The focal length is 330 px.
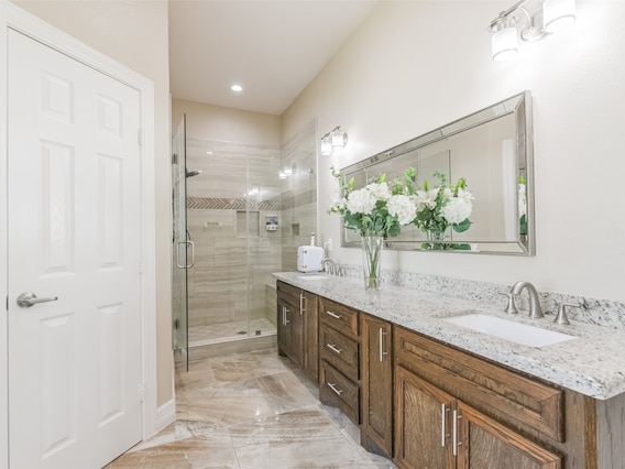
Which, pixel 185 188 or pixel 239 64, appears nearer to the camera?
pixel 185 188

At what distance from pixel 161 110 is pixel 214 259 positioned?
2.41 meters

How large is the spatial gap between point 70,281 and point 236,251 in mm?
2694

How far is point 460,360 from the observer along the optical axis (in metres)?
1.16

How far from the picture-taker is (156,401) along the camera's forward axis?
2132 mm

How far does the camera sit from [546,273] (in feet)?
4.59

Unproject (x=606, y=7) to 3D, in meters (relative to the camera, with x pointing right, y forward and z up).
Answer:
(1.10, 1.19, 0.85)

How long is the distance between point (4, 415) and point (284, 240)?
10.7 feet

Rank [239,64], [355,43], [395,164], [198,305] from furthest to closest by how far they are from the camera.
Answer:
1. [198,305]
2. [239,64]
3. [355,43]
4. [395,164]

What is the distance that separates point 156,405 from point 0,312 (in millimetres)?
1088

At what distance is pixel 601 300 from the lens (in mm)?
1212

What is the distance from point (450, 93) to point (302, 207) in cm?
227

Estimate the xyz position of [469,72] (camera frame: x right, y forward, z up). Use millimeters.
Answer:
(855, 1759, 884)

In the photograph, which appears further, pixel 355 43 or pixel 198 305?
pixel 198 305

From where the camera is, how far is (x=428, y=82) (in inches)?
80.0

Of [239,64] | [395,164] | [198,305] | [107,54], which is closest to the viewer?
[107,54]

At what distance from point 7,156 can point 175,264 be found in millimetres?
1642

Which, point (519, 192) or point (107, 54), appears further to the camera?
point (107, 54)

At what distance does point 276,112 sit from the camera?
457 cm

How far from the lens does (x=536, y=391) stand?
0.92 metres

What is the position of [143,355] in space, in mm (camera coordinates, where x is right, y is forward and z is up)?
(-1042, 2053, -744)

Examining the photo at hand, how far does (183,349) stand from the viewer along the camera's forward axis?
115 inches

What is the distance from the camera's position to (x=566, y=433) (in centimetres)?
85
